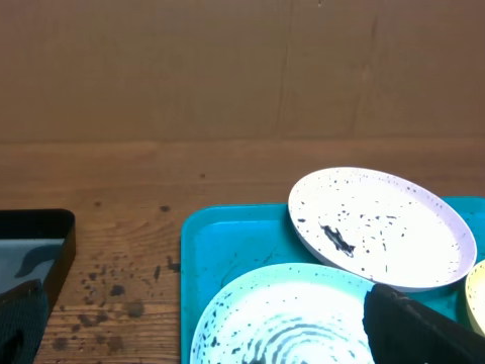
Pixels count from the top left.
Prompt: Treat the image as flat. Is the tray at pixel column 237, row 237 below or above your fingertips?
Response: above

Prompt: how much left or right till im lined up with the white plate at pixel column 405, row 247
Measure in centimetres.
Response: right by 21

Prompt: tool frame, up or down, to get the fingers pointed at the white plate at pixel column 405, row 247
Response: down

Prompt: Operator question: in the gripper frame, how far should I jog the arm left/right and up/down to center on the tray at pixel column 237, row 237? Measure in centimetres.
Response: right by 4; down by 14

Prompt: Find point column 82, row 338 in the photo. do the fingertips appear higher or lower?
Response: higher

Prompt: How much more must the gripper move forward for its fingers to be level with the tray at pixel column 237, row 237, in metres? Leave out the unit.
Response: 0.23

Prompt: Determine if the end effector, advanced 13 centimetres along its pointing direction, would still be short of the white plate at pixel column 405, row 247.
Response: yes

